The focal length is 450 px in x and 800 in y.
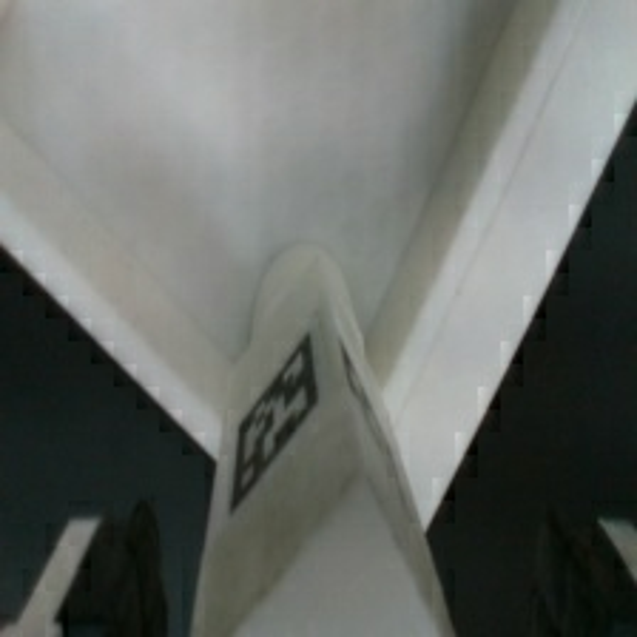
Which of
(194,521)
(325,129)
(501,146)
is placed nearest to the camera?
(501,146)

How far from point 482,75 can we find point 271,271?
7.6 centimetres

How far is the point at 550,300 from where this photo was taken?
0.16 m

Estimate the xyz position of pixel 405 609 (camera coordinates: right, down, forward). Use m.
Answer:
(0.012, 0.024, 0.064)

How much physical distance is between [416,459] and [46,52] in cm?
12.8

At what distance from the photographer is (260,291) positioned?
146 millimetres

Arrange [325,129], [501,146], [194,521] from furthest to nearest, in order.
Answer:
[194,521], [325,129], [501,146]

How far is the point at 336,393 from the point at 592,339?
13.0cm

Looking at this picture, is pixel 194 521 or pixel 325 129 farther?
pixel 194 521

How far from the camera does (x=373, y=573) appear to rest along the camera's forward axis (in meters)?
0.06

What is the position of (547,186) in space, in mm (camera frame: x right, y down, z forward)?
(62, -20, 124)

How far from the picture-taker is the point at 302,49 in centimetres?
13.8

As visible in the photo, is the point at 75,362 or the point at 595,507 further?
the point at 595,507

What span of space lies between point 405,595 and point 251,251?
0.10m

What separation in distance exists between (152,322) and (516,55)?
0.11m

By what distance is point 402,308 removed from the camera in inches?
5.44

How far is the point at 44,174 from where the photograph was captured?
13.4 cm

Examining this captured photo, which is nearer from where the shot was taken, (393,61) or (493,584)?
(393,61)

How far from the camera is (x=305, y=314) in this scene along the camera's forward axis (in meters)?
0.11

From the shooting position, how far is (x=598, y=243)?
6.21 inches

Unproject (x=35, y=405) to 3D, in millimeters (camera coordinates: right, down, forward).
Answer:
(-96, 17, 150)

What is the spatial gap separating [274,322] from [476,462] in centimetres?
9.1

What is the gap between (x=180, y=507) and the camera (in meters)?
0.16
